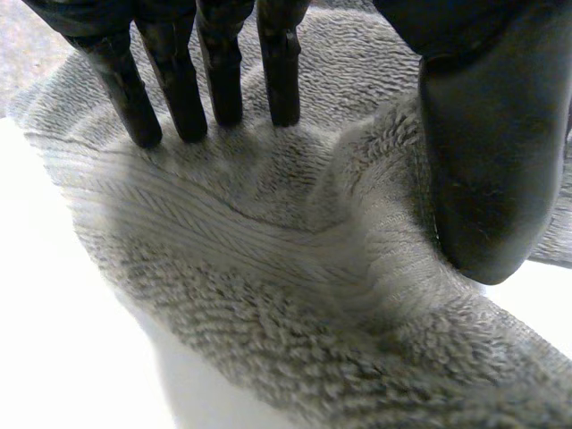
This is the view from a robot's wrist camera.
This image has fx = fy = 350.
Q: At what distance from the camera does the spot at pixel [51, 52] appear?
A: around 0.564m
